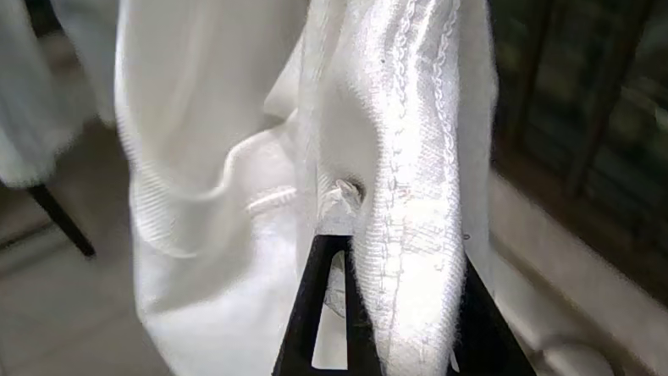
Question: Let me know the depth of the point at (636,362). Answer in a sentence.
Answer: The point at (636,362) appears at a camera distance of 0.67 metres.

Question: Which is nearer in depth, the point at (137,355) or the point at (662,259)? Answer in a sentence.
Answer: Looking at the point at (137,355) and the point at (662,259), the camera sits closer to the point at (662,259).

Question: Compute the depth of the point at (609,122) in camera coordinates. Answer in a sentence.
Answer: From the viewpoint of this photo, the point at (609,122) is 0.73 metres away.

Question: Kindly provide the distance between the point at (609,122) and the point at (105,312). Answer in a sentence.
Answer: The vector from the point at (609,122) to the point at (105,312) has a length of 0.95 metres.

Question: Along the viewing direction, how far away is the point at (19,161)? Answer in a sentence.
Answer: In camera coordinates, the point at (19,161) has a depth of 0.85 metres.

